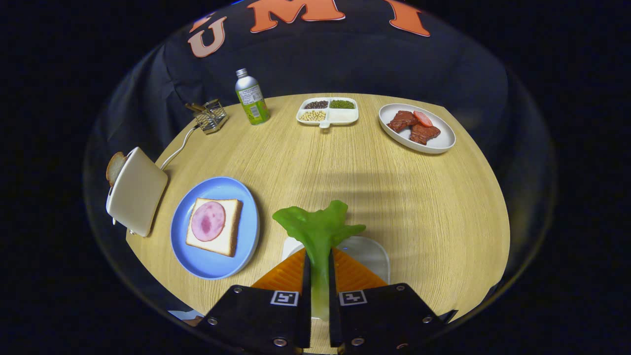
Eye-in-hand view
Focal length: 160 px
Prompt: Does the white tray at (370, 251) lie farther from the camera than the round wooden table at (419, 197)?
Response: No.

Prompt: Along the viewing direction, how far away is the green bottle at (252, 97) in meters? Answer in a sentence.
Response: In this image, the depth of the green bottle at (252, 97) is roughly 0.329 m.

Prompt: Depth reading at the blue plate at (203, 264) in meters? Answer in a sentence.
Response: Judging by eye, the blue plate at (203, 264) is 0.182 m from the camera.

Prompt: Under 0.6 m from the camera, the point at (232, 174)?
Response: Yes.

